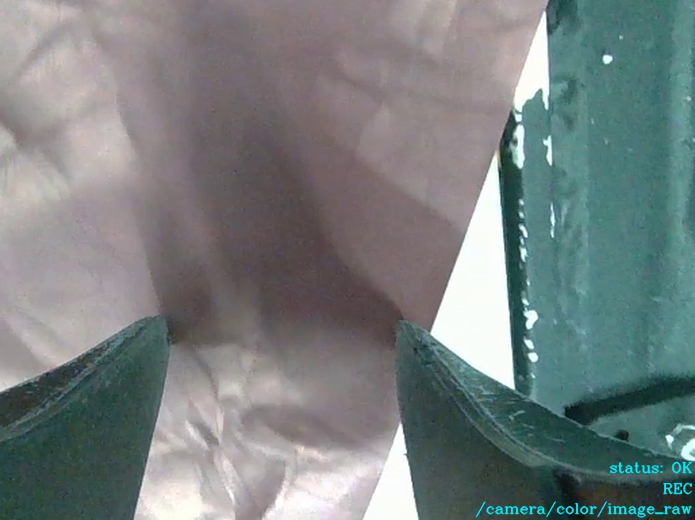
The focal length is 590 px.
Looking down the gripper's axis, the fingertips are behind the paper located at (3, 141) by 3.2 cm.
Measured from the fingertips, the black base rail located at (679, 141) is 12.3 cm away.
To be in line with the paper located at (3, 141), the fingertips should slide 6.8 cm to the left.
